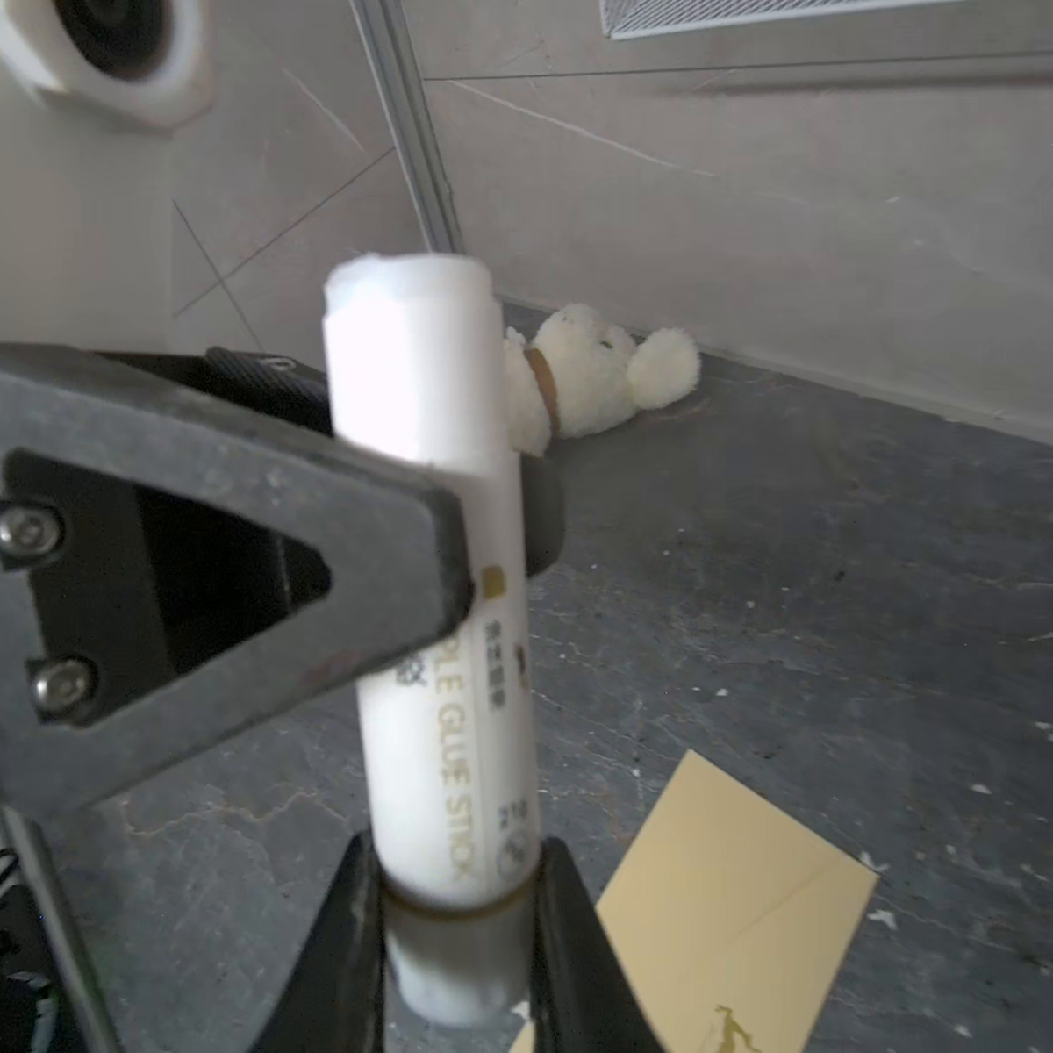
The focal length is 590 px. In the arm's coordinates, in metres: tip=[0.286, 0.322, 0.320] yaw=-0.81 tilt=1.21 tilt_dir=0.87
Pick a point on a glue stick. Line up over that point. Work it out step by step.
Glue stick: pixel (433, 383)
Going straight down, the gripper lands at: (457, 864)
Gap right in the image ≈ 0.013 m (measured in the arm's xy plane; from this camera angle, the point appears left of the landing spot)
Gap up in the image ≈ 0.033 m
Image right, in the arm's axes = (cos(yaw), sin(yaw)) = (cos(-0.81), sin(-0.81)) = (0.689, -0.724)
Image up, in the arm's axes = (-sin(yaw), cos(yaw)) = (0.724, 0.689)
Move = gap right · image right + gap up · image up = 0.013 · (0.689, -0.724) + 0.033 · (0.724, 0.689) = (0.033, 0.013) m
New position = tip + move = (0.286, 0.322) + (0.033, 0.013) = (0.319, 0.335) m
Length of the move = √(0.033² + 0.013²) = 0.035 m
Lined up already (within 0.02 m)? 0.035 ≥ 0.02, so no
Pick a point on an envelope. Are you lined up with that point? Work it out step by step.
Envelope: pixel (735, 875)
Going straight down, the gripper lands at: (457, 864)
Gap right in the image ≈ 0.082 m
Gap up in the image ≈ 0.059 m
Image right, in the arm's axes = (cos(yaw), sin(yaw)) = (cos(-0.81), sin(-0.81)) = (0.689, -0.724)
Image up, in the arm's axes = (-sin(yaw), cos(yaw)) = (0.724, 0.689)
Move = gap right · image right + gap up · image up = 0.082 · (0.689, -0.724) + 0.059 · (0.724, 0.689) = (0.099, -0.019) m
New position = tip + move = (0.286, 0.322) + (0.099, -0.019) = (0.385, 0.303) m
Length of the move = √(0.099² + (-0.019)²) = 0.101 m
Lined up (within 0.02 m)? 0.101 ≥ 0.02, so no
